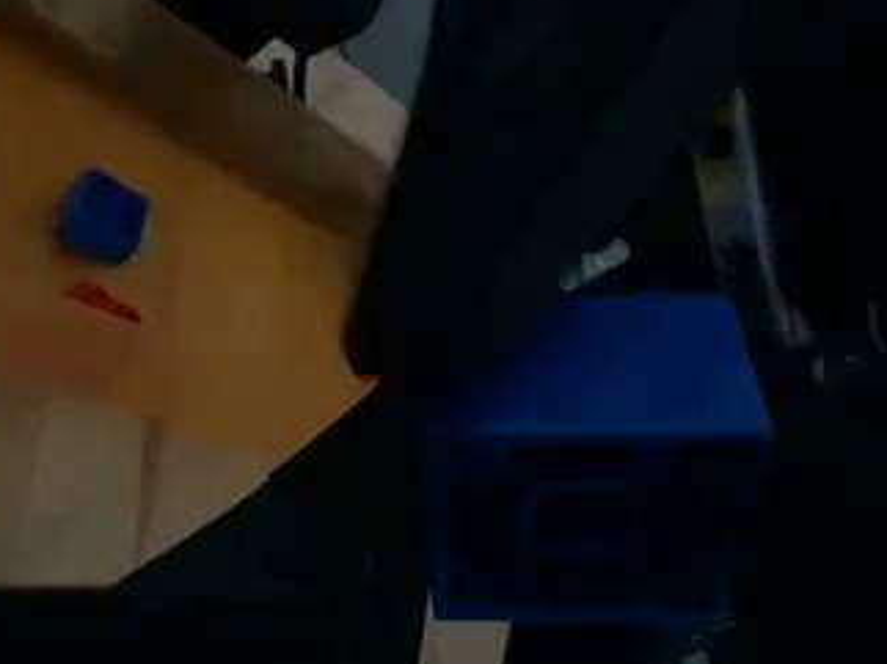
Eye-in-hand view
Along the viewing direction, how far away is the brick at <593, 444>? (in metres) Roughly is fine. Return JSON.
Answer: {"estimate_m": 0.08}
Verify: width of the brick at <593, 444> > 0.079 metres? Return JSON.
Answer: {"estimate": false}
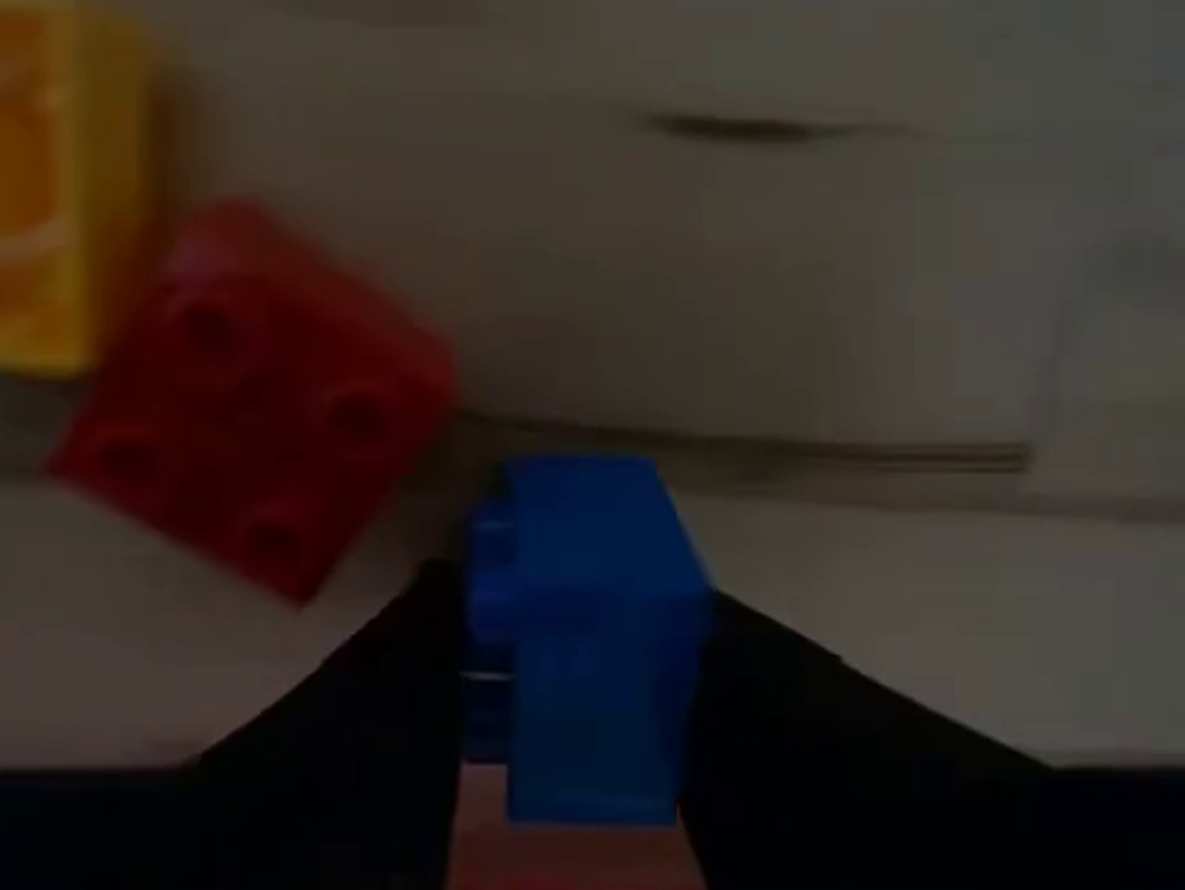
Along the viewing direction, how far away is the red brick at <254, 395>? (in metres) Roughly is fine. Return JSON.
Answer: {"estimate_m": 0.08}
Verify: width of the red brick at <254, 395> > 0.02 metres? Return JSON.
Answer: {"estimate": true}
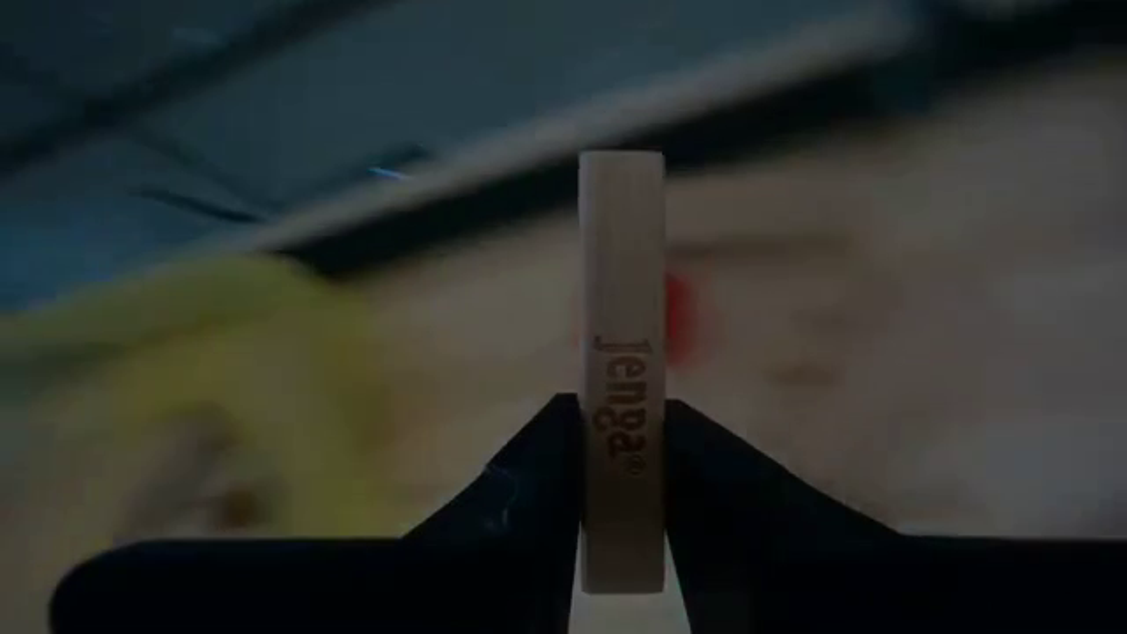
Along the viewing direction, how far away is the wooden block at <622, 354>? (in metres) Roughly is fine. Return JSON.
Answer: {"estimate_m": 0.10}
